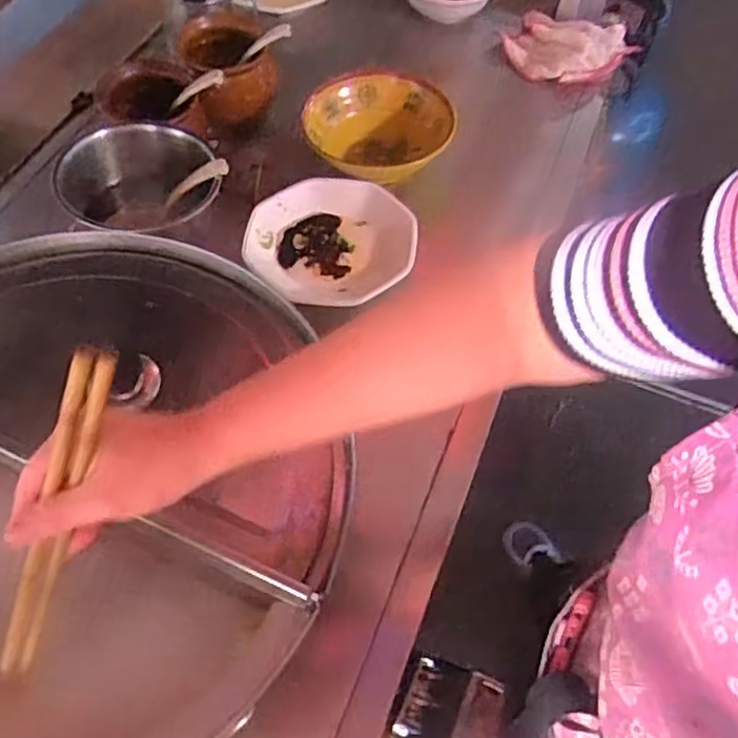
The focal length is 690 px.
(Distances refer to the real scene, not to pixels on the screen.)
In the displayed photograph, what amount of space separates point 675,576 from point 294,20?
899 millimetres

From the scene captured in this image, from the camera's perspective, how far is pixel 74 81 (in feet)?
3.087

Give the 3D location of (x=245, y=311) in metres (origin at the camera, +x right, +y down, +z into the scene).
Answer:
(-0.113, -0.052, 0.632)

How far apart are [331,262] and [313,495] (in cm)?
28.2

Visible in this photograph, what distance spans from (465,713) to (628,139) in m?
1.145

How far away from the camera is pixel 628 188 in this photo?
59.44 inches

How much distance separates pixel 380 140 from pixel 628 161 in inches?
32.56

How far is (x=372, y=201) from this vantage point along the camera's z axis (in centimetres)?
76.7

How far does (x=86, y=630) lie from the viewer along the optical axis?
0.544 meters

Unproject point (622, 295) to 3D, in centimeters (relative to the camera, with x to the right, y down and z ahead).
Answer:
(12.0, -3.5, 32.8)

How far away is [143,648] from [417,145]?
0.606 metres

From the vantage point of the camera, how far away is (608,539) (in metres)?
1.294

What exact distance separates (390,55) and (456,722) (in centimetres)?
92.8

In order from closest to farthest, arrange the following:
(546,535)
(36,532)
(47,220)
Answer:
1. (36,532)
2. (47,220)
3. (546,535)

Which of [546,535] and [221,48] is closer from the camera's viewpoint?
[221,48]

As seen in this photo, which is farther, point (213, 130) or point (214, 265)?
point (213, 130)

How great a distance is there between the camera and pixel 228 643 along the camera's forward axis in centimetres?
57.0

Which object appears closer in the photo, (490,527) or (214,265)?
(214,265)

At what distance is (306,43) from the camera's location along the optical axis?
3.221 ft

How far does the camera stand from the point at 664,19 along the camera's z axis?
1.242 meters

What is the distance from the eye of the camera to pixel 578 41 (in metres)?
0.907

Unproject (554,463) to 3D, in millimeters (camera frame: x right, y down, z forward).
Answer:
(363, 184, 1353)

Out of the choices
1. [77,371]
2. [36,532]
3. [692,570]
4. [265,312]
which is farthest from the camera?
[265,312]
